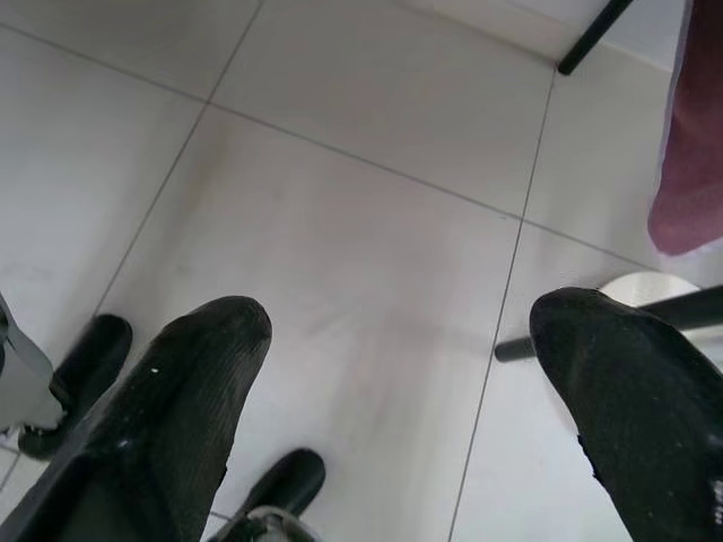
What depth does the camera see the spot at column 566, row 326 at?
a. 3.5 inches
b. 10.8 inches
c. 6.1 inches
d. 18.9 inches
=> a
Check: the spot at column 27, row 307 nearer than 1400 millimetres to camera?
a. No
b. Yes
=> b
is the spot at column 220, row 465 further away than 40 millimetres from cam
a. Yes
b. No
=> a
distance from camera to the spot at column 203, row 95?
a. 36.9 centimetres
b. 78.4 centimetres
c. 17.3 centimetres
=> b
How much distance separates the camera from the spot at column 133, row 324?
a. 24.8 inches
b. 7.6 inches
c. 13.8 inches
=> a
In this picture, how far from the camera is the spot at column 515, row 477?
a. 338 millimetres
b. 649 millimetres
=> b
